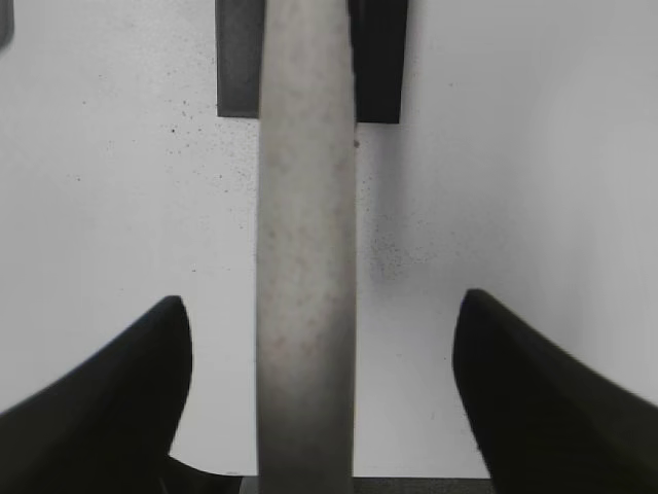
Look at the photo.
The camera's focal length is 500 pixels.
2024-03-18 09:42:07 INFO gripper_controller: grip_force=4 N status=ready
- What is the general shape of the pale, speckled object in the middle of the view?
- It is long, narrow and straight-sided, like a bar.
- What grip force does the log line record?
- The log line records a grip force of 4 N.
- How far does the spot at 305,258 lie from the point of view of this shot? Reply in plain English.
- Somewhere near 0.084 m.
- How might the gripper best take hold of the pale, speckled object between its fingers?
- It should centre the object between its fingers and close them gently on the two long sides.
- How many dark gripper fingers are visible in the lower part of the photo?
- Two dark gripper fingers are visible.
